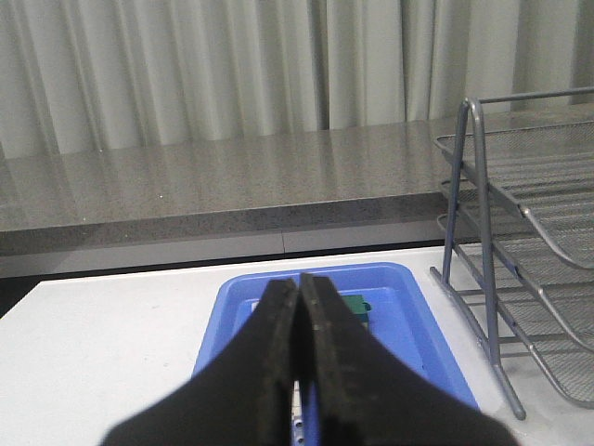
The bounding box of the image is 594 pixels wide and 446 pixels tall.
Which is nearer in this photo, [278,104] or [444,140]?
[444,140]

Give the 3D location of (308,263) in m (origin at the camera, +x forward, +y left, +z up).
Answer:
(0.730, -0.017, -0.098)

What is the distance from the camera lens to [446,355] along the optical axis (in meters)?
0.452

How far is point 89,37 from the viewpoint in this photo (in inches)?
46.58

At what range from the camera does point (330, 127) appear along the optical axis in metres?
1.265

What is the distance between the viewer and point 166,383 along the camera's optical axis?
503 millimetres

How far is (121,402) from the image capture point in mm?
482

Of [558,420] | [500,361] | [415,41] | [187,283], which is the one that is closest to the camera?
[558,420]

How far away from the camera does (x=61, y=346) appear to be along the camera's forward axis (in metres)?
0.587

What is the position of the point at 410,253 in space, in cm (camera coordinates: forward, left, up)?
(72.7, -18.0, -8.1)

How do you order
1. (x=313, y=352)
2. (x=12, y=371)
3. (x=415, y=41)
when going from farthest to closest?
(x=415, y=41) > (x=12, y=371) > (x=313, y=352)

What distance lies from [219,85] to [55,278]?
0.655 meters

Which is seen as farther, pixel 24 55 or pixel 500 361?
pixel 24 55

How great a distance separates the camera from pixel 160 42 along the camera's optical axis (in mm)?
1206

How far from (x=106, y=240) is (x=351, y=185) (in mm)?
418

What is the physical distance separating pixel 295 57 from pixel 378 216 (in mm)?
652

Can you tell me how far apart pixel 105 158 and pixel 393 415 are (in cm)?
125.4

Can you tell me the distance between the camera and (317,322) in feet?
0.306

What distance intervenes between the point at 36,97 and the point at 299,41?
2.427 feet

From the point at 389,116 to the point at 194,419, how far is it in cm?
125.4

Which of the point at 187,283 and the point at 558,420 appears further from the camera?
the point at 187,283

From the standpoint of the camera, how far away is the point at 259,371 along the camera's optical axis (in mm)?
75

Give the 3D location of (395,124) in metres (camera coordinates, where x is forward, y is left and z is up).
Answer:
(1.254, -0.270, 0.216)
